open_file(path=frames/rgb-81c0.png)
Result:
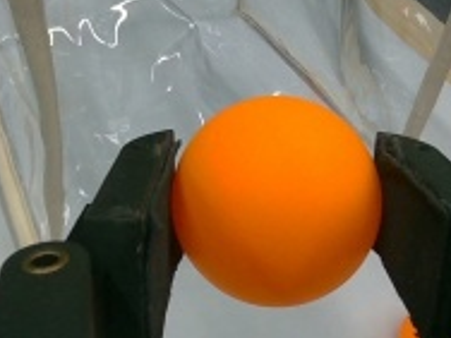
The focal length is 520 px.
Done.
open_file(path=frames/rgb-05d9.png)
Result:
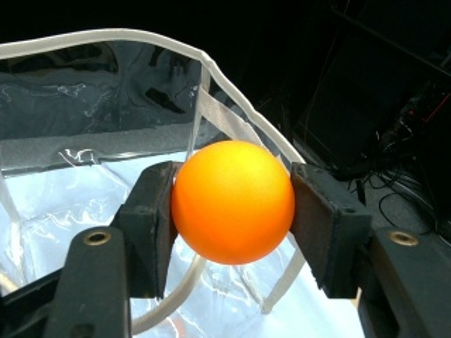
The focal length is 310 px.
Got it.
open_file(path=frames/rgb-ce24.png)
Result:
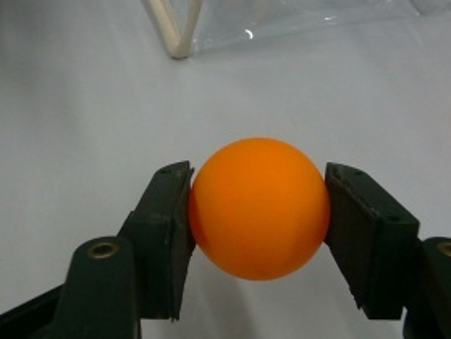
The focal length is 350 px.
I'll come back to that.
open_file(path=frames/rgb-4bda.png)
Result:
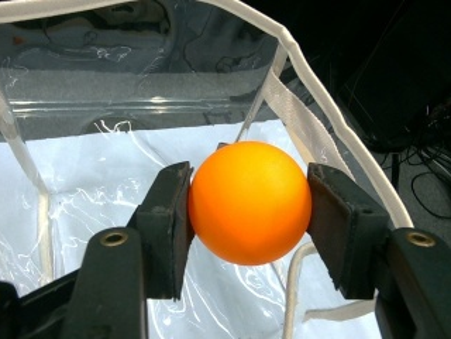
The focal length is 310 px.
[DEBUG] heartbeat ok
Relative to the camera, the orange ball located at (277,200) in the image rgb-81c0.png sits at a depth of 7.4 cm.
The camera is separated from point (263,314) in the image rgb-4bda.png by 31.8 cm.
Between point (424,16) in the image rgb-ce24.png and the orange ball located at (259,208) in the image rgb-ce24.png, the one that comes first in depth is the orange ball located at (259,208) in the image rgb-ce24.png.
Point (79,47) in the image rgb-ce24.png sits 20.0 cm from the camera.
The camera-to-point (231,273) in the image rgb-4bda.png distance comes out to 33.3 cm.
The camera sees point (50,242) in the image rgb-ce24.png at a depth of 14.5 cm.
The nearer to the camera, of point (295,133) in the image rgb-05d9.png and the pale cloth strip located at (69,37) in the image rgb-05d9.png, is the pale cloth strip located at (69,37) in the image rgb-05d9.png.
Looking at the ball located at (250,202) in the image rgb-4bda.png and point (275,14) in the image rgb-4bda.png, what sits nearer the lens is the ball located at (250,202) in the image rgb-4bda.png.
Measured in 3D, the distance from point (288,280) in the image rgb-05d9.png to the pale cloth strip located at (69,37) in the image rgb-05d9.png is 28.4 cm.
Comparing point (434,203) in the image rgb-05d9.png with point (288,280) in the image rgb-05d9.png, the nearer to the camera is point (288,280) in the image rgb-05d9.png.
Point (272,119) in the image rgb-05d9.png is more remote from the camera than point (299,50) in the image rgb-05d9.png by 26.0 cm.
